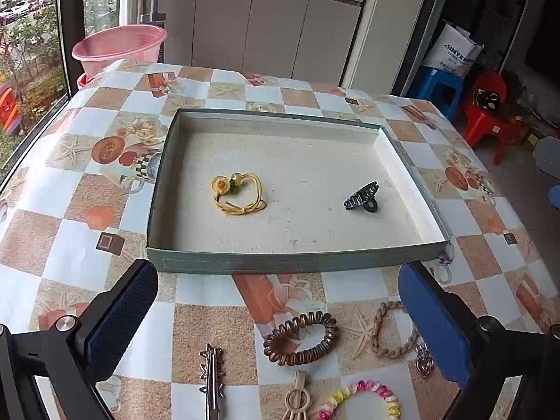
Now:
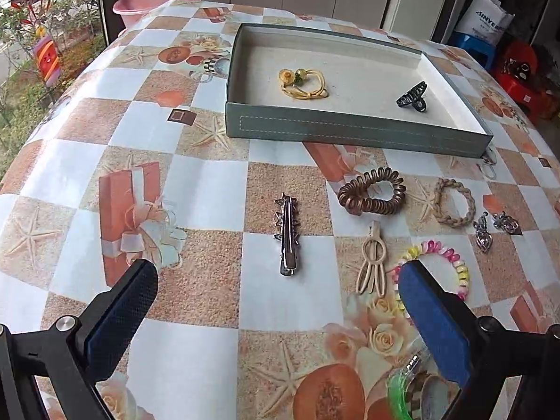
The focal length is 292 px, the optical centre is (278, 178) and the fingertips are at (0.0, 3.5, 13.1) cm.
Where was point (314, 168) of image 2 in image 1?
[242, 309]
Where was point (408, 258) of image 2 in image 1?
[333, 403]
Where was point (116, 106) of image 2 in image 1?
[48, 225]
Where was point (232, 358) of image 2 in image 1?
out of view
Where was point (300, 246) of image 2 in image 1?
[225, 397]
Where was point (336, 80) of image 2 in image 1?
[278, 180]
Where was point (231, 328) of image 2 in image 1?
out of view
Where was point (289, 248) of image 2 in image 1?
[212, 404]
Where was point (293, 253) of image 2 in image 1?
[216, 408]
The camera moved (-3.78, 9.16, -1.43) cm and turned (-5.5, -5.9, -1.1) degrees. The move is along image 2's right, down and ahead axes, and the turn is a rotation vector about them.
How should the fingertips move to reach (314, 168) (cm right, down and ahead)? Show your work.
Match in image 1: (242, 309)
Lens distortion: too large to triangulate
Depth ≈ 24.1 cm
Right of the camera = (x - centre x) * depth / focal length = (314 - 278) * 24.1 / 292 = 3.0 cm
Down from the camera = (y - centre y) * depth / focal length = (168 - 178) * 24.1 / 292 = -0.8 cm
Offset = (right, down, depth) - fingertips = (3.0, -0.8, 24.1) - (0.0, 3.5, 13.1) = (3.0, -4.3, 11.0) cm
Between the fingers? no
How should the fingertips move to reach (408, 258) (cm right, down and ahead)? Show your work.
Match in image 1: (333, 403)
Lens distortion: too large to triangulate
Depth ≈ 18.5 cm
Right of the camera ≈ 9.2 cm
Down from the camera ≈ 5.6 cm
Offset = (right, down, depth) - fingertips = (9.2, 5.6, 18.5) - (0.0, 3.5, 13.1) = (9.2, 2.1, 5.4) cm
Between the fingers? no
